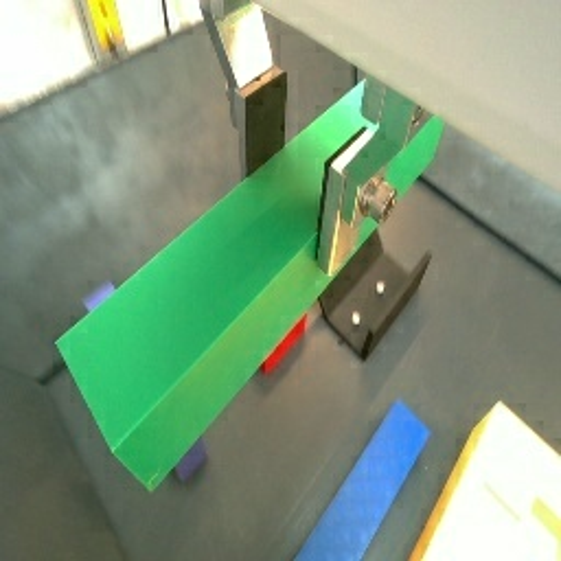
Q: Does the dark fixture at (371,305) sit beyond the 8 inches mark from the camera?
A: yes
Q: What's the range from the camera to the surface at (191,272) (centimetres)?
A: 13.9
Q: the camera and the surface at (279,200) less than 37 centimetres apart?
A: yes
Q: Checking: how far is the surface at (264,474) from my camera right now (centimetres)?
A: 33.5
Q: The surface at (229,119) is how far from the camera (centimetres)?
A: 48.5
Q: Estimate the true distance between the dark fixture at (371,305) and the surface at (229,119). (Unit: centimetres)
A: 27.5
